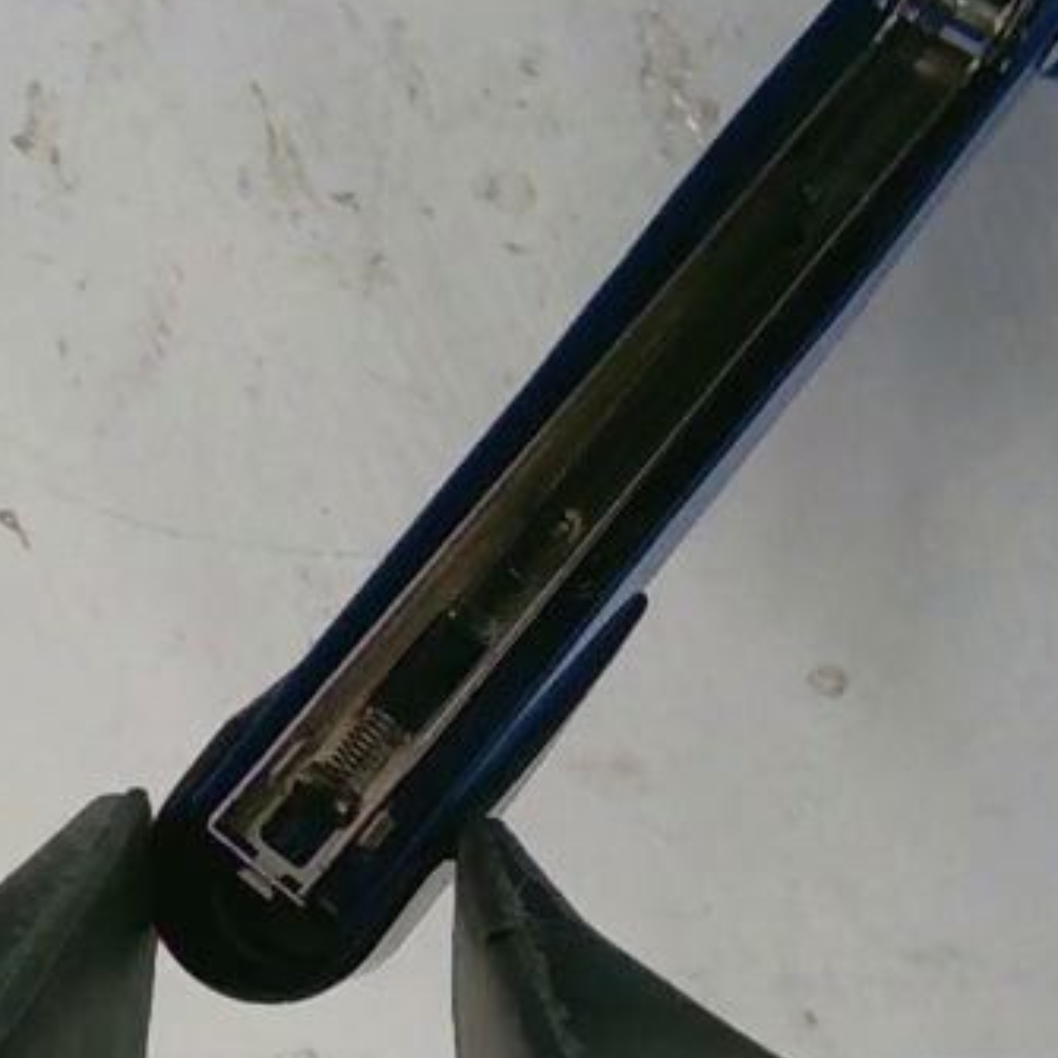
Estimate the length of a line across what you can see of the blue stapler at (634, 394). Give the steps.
Physical size: about 2.2 cm
Opposite edges: (564, 337), (731, 472)
Size in the image = sqrt((731 - 564)^2 + (472 - 337)^2) = 215 px
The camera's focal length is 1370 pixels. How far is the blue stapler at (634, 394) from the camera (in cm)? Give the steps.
Distance from the camera = focal length * physical size / size in the image = 1370 * 2.2 / 215 = 14.0 cm
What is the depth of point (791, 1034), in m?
0.279
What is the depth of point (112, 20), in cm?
25.6
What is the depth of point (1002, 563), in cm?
21.3
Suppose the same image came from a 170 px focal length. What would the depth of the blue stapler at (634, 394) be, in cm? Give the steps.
Distance from the camera = focal length * physical size / size in the image = 170 * 2.2 / 215 = 1.7 cm
